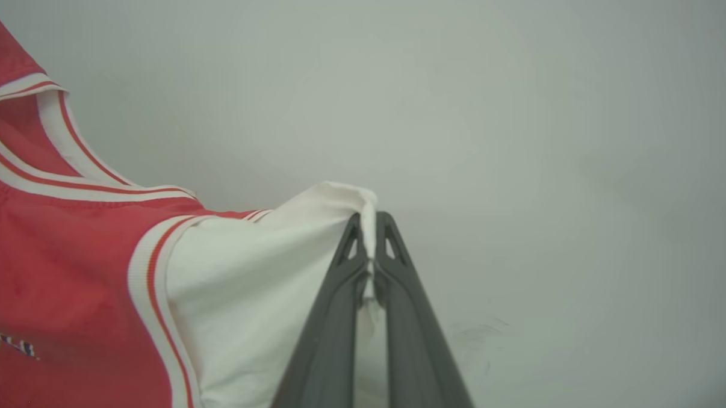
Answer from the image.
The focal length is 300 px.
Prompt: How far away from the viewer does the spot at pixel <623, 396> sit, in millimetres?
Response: about 502 mm

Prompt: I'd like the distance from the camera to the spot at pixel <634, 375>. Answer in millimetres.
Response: about 480 mm

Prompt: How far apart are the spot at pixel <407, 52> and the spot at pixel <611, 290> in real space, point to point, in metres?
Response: about 0.475 m

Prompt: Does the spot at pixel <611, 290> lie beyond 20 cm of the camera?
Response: yes

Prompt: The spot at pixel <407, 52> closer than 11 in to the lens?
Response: no

